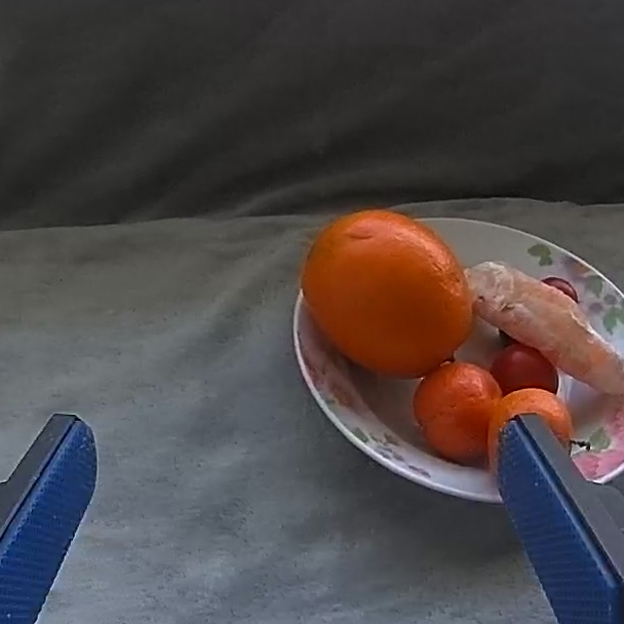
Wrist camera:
[request] Jaw opening for the large orange at column 386, row 291, in mm?
[reply] 62
[request] Need depth of the large orange at column 386, row 291 from the camera. Answer in mm.
[reply] 244
[request] Can you tell how far the plate at column 368, row 407 is from the camera, in mm?
[reply] 258
[request] The plate at column 368, row 407 to the large orange at column 386, row 291, how far, in mm?
[reply] 52
